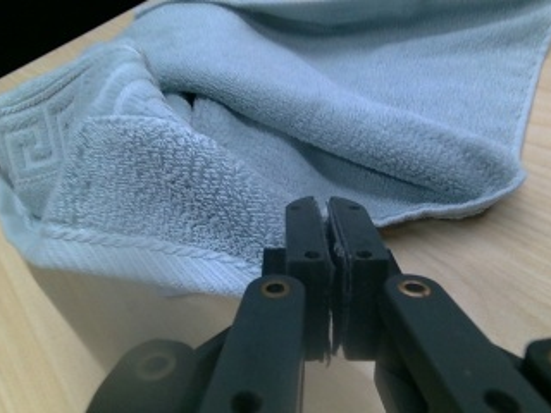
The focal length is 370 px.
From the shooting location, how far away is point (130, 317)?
0.187m

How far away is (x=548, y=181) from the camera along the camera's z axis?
0.181 m

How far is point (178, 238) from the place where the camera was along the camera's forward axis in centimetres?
14.6

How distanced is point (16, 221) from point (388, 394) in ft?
0.795

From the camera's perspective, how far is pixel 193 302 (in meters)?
0.184

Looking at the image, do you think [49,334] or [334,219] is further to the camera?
[49,334]

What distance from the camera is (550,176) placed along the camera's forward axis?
18.2 centimetres

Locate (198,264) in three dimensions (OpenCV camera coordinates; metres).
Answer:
(-0.029, 0.022, 0.142)

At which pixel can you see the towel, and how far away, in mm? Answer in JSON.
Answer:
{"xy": [312, 112], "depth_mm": 200}

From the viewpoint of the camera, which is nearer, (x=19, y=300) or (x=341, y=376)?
(x=341, y=376)

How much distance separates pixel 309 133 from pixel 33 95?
165mm

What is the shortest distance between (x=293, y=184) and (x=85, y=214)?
10.3cm

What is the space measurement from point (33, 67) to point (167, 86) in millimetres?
308

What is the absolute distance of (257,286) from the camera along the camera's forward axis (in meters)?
0.071

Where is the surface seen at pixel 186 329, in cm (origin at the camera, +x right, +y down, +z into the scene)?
(-4.1, 5.7, 17.5)

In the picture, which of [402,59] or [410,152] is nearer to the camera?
[410,152]

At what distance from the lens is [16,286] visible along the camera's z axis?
22.0cm

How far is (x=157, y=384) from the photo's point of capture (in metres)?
0.053
